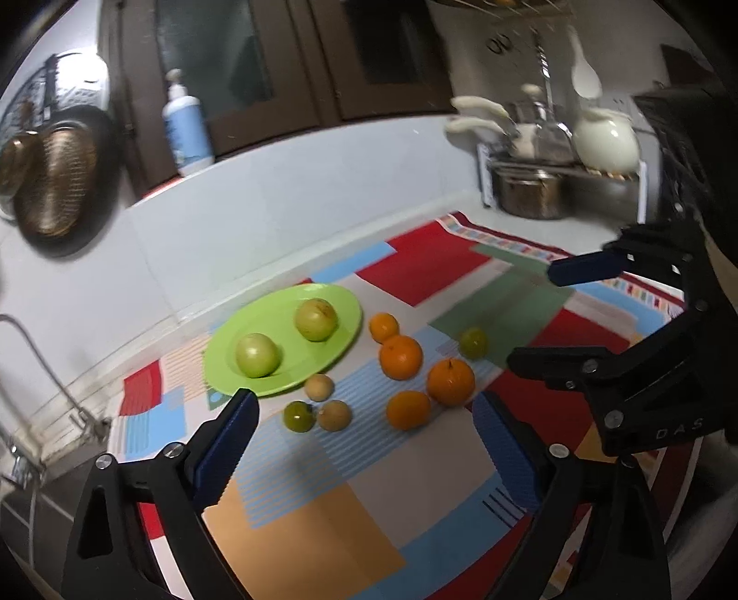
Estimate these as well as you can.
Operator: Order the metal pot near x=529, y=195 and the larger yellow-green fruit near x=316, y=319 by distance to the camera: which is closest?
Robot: The larger yellow-green fruit.
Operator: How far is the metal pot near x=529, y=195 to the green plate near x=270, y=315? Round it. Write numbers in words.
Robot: Fifty-seven centimetres.
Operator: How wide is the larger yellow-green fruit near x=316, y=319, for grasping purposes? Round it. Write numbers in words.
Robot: Five centimetres.
